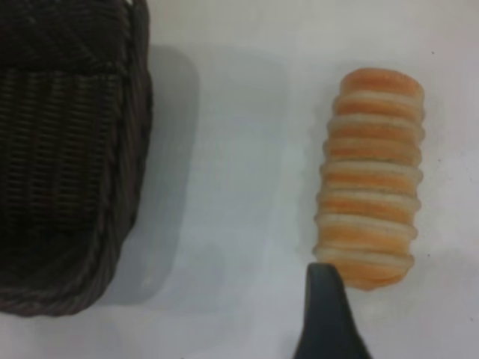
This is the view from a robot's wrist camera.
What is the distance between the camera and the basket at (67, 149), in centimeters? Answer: approx. 35.6cm
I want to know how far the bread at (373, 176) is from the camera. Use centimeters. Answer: approx. 27.9cm
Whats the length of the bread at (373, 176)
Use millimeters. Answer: approx. 142mm
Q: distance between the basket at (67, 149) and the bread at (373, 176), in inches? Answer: approx. 9.0in
